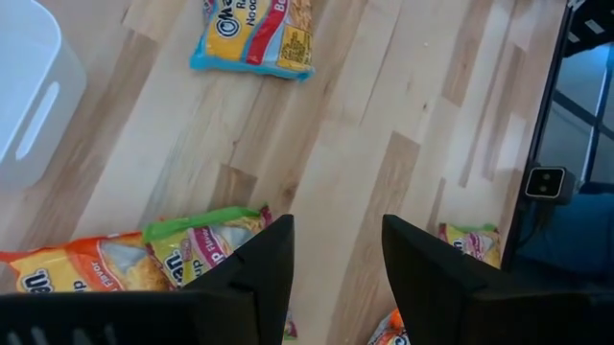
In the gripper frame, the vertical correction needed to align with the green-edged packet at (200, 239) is 86 mm down.
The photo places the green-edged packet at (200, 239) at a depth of 265 mm.
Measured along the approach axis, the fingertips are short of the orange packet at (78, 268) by 101 mm.
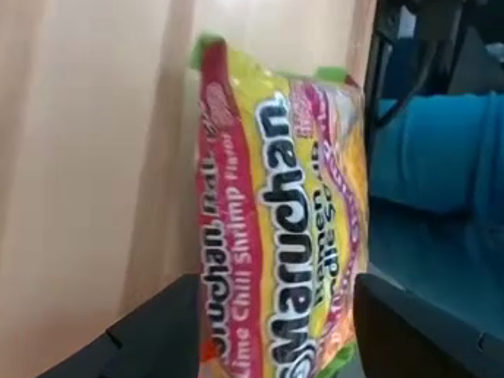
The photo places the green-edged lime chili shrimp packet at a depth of 141 mm.
